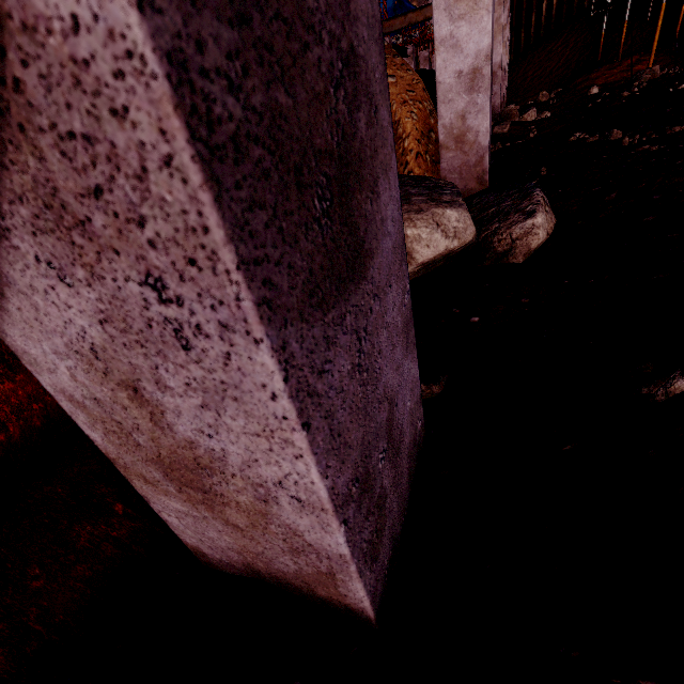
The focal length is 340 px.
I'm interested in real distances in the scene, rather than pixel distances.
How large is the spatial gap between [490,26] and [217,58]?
16.2 feet

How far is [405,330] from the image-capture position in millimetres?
910

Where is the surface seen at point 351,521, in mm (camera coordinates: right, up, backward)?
(16, -322, -615)

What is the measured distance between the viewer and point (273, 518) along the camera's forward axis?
645 millimetres

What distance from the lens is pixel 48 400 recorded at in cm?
141

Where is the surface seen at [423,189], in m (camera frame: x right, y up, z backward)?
(0.66, 1.22, -2.74)

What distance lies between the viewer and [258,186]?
343 mm

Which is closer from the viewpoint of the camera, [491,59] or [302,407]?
[302,407]

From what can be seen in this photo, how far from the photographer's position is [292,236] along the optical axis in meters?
0.40

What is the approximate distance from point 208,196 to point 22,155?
22cm

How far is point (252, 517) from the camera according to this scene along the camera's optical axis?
68 centimetres

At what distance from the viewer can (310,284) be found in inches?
17.6

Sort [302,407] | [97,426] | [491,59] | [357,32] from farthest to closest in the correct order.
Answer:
[491,59]
[97,426]
[357,32]
[302,407]

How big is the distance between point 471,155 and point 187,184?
199 inches

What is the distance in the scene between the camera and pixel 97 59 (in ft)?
0.82

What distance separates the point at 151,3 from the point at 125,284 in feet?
0.85

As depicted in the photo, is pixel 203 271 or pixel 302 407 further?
pixel 302 407

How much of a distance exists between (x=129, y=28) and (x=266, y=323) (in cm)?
24

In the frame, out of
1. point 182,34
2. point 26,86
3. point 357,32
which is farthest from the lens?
point 357,32

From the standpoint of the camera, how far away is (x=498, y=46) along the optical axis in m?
7.34

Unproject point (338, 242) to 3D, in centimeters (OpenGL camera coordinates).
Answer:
(-1, 15, -51)

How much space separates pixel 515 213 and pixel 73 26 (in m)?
3.10

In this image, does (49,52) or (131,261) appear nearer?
(49,52)
